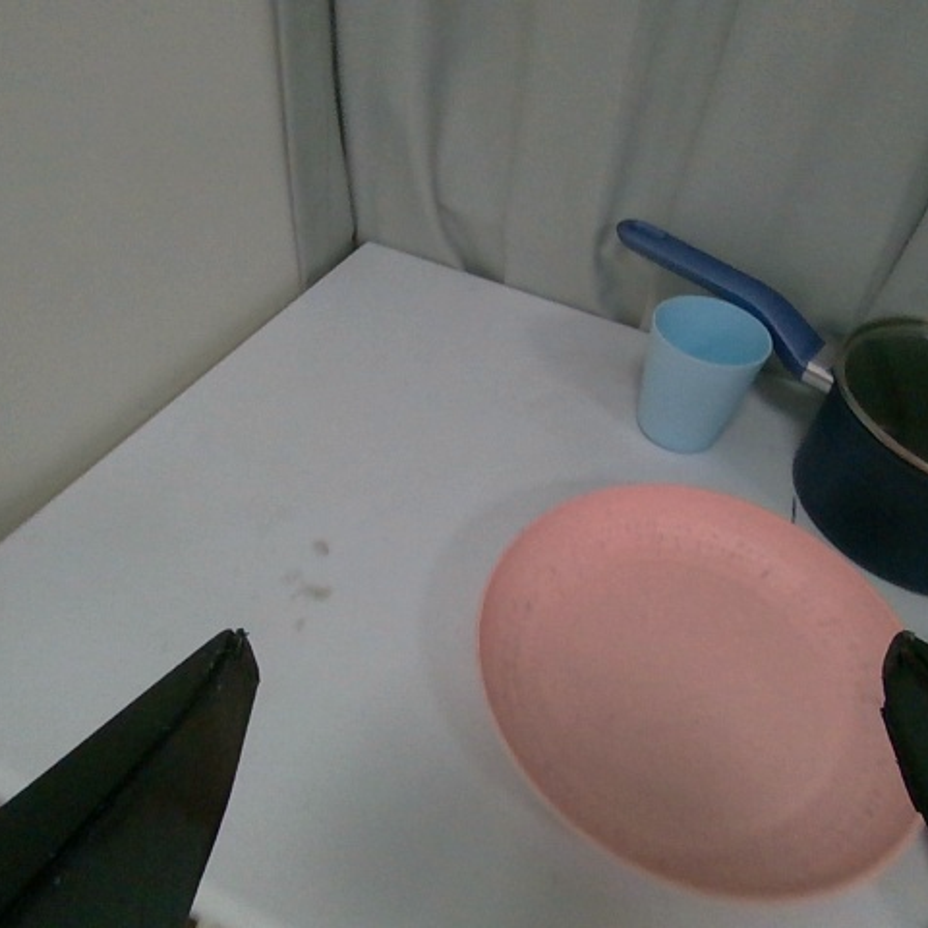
Could you tell me how far to the left or right the pink plate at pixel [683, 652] is from the fingers? Reply in plain English.
=> The left/right displacement of the pink plate relative to the tool tip is 3.9 inches right.
Up-down offset from the TCP line to the pink plate, per the wrist camera? Reply in plain English.
=> Viewed through the wrist-mounted camera, the pink plate is displaced vertically from the gripper's boresight by 8.5 inches down.
How far in front of the end effector tip, along its axis, is the pink plate? Reply in plain English.
=> Looking down the gripper's axis, the fingertips are behind the pink plate by 9.1 inches.
